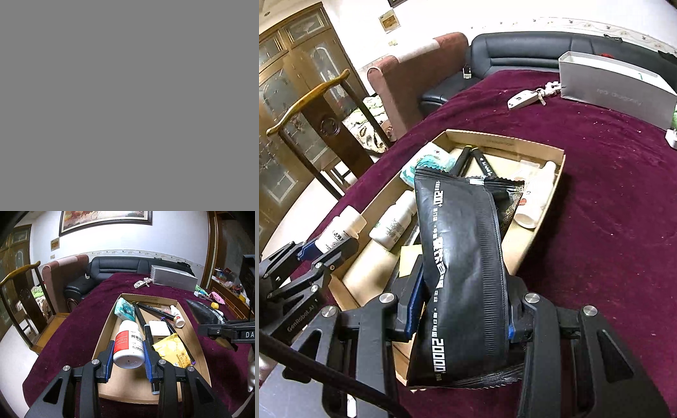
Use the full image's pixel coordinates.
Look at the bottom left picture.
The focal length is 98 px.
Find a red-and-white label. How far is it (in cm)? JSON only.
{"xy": [129, 343], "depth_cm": 9.7}
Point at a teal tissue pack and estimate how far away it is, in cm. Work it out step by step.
Position in the image: (125, 310)
Edges: (116, 304), (135, 318)
Span in the image = √((135 - 116)² + (318 - 304)²) = 24 px
Physical span ≈ 6.2 cm
Depth = focal length · physical span / span in the image = 98 · 6.2 / 24 = 25.3 cm
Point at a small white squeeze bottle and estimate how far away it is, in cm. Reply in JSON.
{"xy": [177, 317], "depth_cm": 24.9}
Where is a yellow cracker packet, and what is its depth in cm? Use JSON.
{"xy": [172, 352], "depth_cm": 15.0}
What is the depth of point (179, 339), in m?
0.17
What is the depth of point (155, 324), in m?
0.22
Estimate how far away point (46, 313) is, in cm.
107.1
